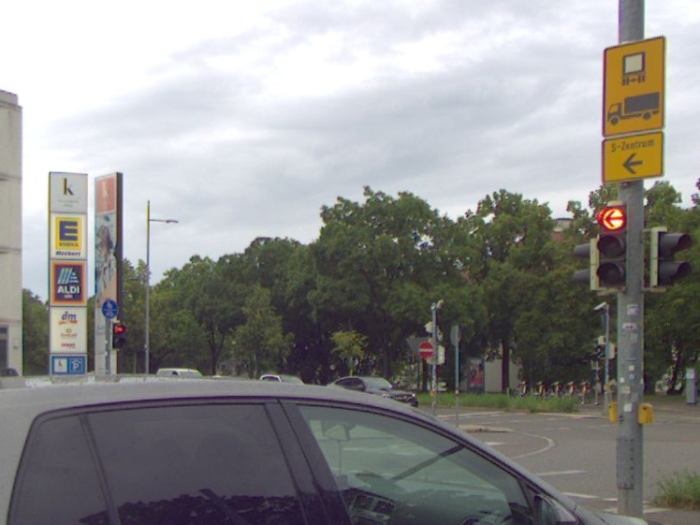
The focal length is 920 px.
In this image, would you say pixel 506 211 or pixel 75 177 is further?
pixel 506 211

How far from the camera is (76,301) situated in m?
38.1

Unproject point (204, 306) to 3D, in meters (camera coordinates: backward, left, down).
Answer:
(-70.95, 11.35, 3.21)

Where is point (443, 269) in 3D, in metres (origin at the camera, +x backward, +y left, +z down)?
(-63.59, -5.94, 0.56)

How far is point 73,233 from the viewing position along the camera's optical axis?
126 ft

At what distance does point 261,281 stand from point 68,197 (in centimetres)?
3096

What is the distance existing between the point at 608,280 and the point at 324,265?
65.8 feet

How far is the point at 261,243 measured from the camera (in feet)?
236

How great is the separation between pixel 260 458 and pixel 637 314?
5764cm

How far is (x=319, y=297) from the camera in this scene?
61321 millimetres

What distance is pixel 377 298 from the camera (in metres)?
61.4

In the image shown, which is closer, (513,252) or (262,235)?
(513,252)

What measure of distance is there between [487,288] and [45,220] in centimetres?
3489

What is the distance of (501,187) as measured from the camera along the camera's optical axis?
77155 mm

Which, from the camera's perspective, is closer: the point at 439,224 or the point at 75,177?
the point at 75,177

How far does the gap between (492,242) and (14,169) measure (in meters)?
38.7

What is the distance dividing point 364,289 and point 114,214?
91.6 feet

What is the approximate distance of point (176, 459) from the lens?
133 inches

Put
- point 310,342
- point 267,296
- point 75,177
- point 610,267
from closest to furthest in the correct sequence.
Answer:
point 75,177 < point 610,267 < point 267,296 < point 310,342

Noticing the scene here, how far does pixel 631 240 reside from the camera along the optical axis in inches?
2624

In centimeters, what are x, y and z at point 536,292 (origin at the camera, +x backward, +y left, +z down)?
(-5924, -1104, 186)

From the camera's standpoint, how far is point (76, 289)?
38.1 m

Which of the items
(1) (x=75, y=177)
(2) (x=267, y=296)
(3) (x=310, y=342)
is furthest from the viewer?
(3) (x=310, y=342)
